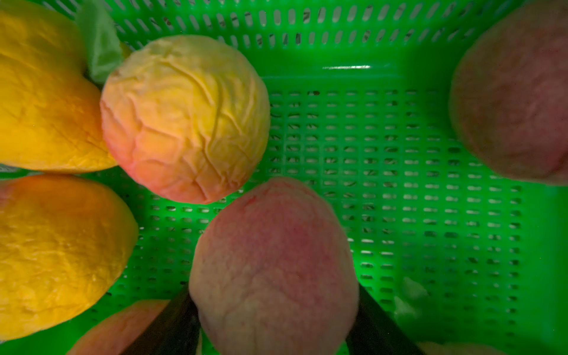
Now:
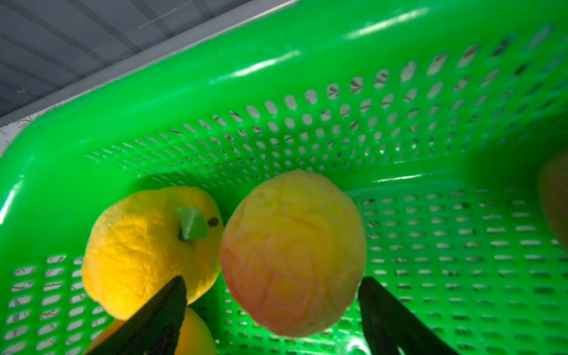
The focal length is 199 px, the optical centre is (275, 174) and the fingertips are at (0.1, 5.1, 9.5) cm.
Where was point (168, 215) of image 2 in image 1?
[66, 37]
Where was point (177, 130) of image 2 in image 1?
out of view
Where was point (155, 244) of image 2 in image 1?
[41, 59]
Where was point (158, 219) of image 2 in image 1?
[48, 34]
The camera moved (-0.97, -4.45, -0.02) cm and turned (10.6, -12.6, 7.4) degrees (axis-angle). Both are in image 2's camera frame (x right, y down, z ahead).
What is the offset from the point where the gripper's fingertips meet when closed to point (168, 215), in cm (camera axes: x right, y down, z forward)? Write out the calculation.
In image 1: (66, 37)
Lens distortion: small, but non-square pixels can throw off triangulation
Depth by eye ≈ 10.5 cm
Right of the camera ≈ -5.7 cm
Down from the camera ≈ 2.0 cm
From the fingertips = (right, down, depth) - fingertips = (-5.7, 2.0, 10.5) - (0.1, 5.1, 9.5) = (-5.8, -3.1, 1.0) cm
Between the fingers? no
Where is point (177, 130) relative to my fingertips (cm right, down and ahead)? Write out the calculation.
In image 1: out of view, so can't triangulate
Depth by eye ≈ 8.8 cm
Right of the camera = (x - centre x) × depth / focal length = (177 - 275) × 8.8 / 199 = -4.3 cm
Down from the camera = (y - centre y) × depth / focal length = (130 - 174) × 8.8 / 199 = -1.9 cm
From the fingertips = (right, down, depth) - fingertips = (-4.3, -1.9, 8.8) - (0.1, 5.1, 9.5) = (-4.4, -7.0, -0.7) cm
Between the fingers? no
